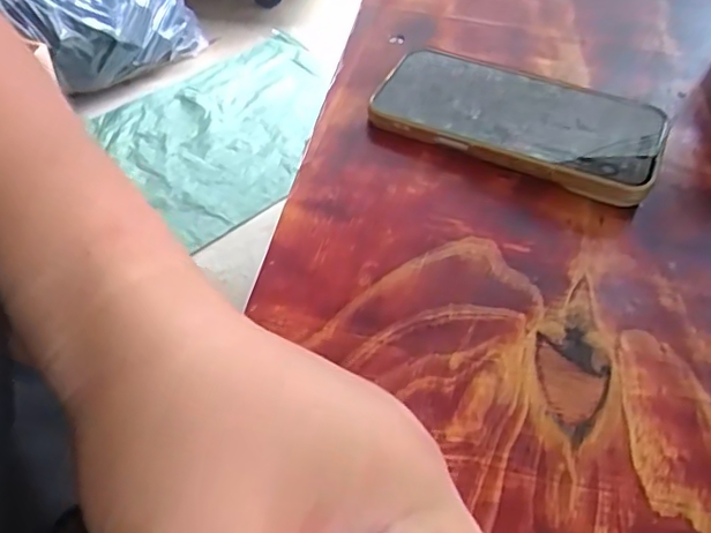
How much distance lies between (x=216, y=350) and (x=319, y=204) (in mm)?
174

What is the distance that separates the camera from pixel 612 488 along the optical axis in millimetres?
231

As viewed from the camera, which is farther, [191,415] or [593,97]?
[593,97]

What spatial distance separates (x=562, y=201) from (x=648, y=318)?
7.4 centimetres

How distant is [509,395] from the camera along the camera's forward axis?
25.2 cm

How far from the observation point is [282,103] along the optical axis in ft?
4.68

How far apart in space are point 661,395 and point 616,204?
10.3cm

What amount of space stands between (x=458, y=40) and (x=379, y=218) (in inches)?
6.75

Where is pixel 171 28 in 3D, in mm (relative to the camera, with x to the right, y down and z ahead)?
(-420, -544, 1493)

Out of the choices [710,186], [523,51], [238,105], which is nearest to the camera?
[710,186]

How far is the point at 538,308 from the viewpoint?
0.28 meters

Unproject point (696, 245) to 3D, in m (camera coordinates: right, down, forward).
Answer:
(0.161, -0.010, 0.309)

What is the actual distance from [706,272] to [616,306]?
0.163 feet

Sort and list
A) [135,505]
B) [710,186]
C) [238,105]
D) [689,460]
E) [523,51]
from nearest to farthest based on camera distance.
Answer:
[135,505] → [689,460] → [710,186] → [523,51] → [238,105]

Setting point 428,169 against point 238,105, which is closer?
point 428,169

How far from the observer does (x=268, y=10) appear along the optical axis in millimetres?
1734

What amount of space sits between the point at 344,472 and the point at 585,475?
131 millimetres

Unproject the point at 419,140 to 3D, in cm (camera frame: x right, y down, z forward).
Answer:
(3.3, -6.6, 34.2)

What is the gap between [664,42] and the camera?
433mm

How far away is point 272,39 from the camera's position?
1680 mm

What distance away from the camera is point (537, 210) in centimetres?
32.0

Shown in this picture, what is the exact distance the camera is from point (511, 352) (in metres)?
0.27

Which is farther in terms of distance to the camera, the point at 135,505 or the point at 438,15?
the point at 438,15
